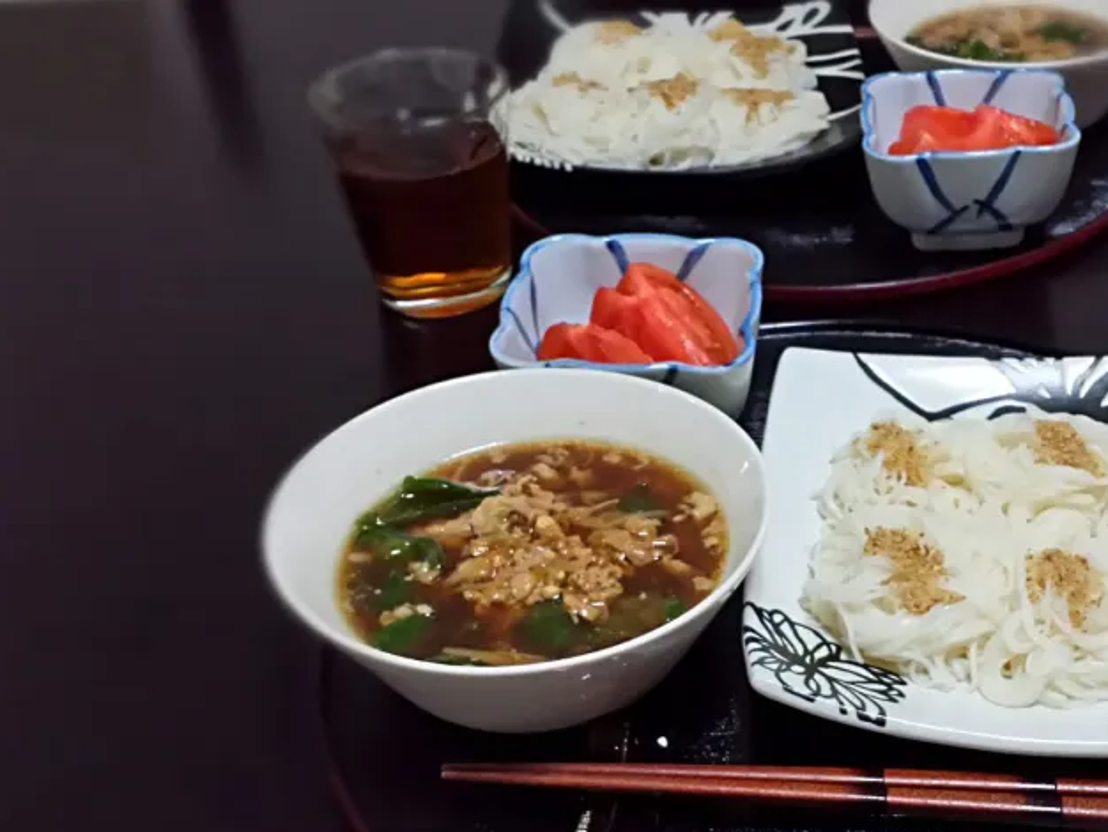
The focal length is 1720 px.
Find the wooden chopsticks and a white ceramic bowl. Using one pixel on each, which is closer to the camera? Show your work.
Wooden chopsticks: pixel (937, 792), depth ≈ 44.3 cm
White ceramic bowl: pixel (482, 425), depth ≈ 53.4 cm
Compare the depths: 44.3 < 53.4
Closer: wooden chopsticks
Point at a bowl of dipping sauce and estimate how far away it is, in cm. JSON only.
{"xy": [517, 542], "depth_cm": 49.8}
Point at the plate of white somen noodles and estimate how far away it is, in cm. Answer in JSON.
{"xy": [1068, 556], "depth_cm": 49.8}
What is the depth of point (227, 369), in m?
0.618
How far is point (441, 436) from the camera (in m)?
0.527
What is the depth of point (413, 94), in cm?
67.2
